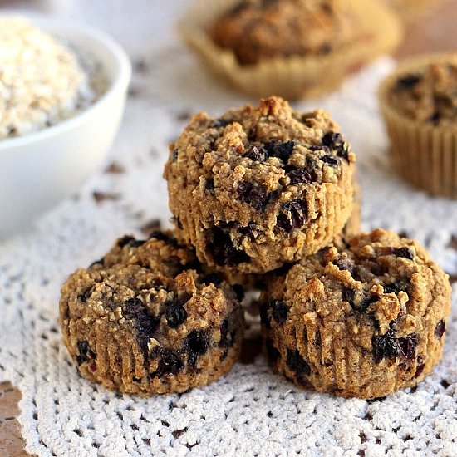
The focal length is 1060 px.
- Which of these two is further from the camera: pixel (403, 208), pixel (326, 346)?
- Pixel (403, 208).
- In terms of distance from the camera, by what margin does pixel (405, 222) exceed the muffin in foreground at pixel (259, 185) in centimetres?
- 12.4 cm.
- Compute the norm of the vector from pixel (277, 235) to the muffin in foreground at pixel (259, 185). Report lengths in centimetres.
- 1.9 cm.
- What's the camera depth reading for pixel (277, 235) in centimetres?
- 38.6 cm.
- How far apart are pixel (405, 222) and pixel (326, 346) in real space, point to point in centimetres?
- 14.0 cm.
